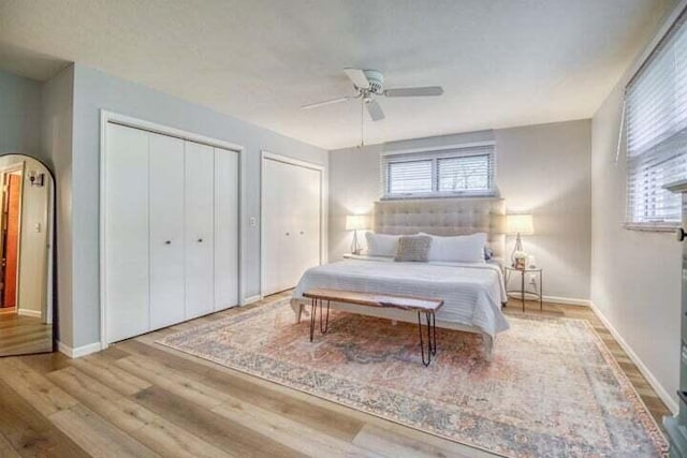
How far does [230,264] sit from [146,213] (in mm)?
1252

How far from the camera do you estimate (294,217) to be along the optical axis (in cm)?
542

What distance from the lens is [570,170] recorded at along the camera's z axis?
4375mm

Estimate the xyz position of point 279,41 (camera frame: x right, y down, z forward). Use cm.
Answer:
(-48, -141, 243)

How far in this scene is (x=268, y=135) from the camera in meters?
4.80

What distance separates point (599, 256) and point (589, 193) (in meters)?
0.93

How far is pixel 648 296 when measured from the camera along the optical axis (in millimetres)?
2387

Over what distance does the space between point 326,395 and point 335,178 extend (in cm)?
446

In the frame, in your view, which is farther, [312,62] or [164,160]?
[164,160]

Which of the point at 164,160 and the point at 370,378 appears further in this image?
the point at 164,160

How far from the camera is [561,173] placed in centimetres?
443

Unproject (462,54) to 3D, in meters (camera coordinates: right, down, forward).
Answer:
(0.95, -1.41, 2.61)

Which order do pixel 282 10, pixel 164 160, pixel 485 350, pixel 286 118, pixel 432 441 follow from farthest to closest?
pixel 286 118, pixel 164 160, pixel 485 350, pixel 282 10, pixel 432 441

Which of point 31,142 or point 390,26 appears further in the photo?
point 31,142

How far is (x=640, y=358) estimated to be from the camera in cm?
252

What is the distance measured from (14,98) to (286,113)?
257 cm

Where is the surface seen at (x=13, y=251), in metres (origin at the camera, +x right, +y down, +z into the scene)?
(-3.00, 0.20, 2.95)

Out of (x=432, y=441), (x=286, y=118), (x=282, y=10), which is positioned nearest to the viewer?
(x=432, y=441)

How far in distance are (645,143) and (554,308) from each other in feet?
8.06

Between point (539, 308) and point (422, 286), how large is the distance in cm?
227

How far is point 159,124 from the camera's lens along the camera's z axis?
3395 mm

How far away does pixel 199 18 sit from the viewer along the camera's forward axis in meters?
2.17

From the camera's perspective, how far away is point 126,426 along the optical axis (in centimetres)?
187
